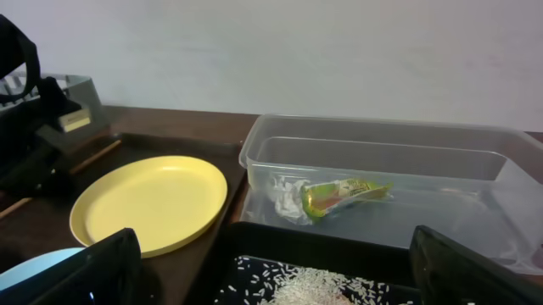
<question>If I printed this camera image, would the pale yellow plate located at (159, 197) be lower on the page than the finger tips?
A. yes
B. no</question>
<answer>B. no</answer>
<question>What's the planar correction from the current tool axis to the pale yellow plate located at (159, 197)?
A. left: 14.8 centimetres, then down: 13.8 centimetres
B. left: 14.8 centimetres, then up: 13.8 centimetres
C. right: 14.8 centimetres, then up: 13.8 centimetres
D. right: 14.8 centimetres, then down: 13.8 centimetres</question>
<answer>A. left: 14.8 centimetres, then down: 13.8 centimetres</answer>
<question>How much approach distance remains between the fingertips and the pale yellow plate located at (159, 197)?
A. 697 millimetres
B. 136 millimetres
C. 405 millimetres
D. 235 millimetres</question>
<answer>D. 235 millimetres</answer>
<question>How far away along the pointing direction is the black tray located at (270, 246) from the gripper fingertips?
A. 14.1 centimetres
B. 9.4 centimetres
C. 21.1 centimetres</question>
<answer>A. 14.1 centimetres</answer>
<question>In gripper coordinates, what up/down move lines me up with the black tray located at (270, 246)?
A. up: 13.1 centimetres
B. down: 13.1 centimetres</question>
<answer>B. down: 13.1 centimetres</answer>
